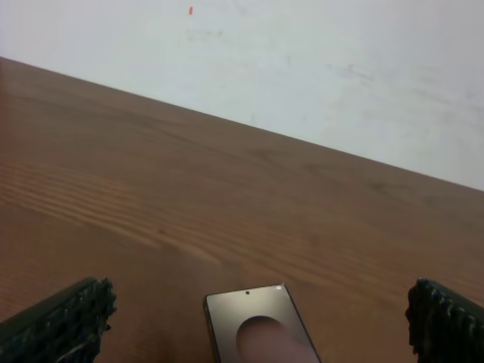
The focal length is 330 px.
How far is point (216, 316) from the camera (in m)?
0.26
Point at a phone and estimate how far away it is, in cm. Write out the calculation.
Position in the image: (256, 328)
Endpoints: (210, 336), (303, 323)
Size in the image = sqrt((303 - 210)^2 + (336 - 323)^2) = 94 px
Physical size: about 7.8 cm
Distance from the camera = focal length * physical size / size in the image = 330 * 7.8 / 94 = 27.4 cm
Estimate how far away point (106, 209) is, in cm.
34.6
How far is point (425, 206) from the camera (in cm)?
52.3
